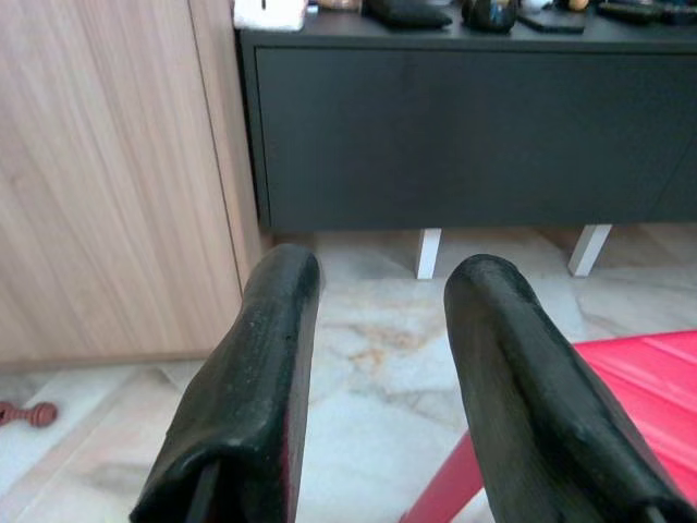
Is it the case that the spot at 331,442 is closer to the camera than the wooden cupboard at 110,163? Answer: nope
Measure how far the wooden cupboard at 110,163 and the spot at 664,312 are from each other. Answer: My estimate is 1156 mm.
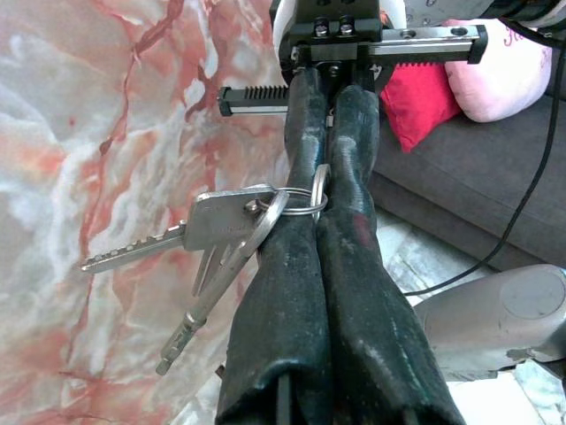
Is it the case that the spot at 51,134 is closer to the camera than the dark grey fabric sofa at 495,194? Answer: yep
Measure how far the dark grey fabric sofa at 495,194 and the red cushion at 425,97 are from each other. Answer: My estimate is 317 mm.
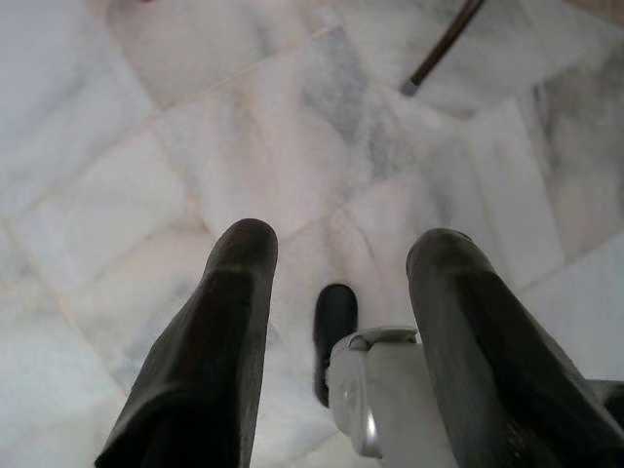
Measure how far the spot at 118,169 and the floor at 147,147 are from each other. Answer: My estimate is 58 mm.
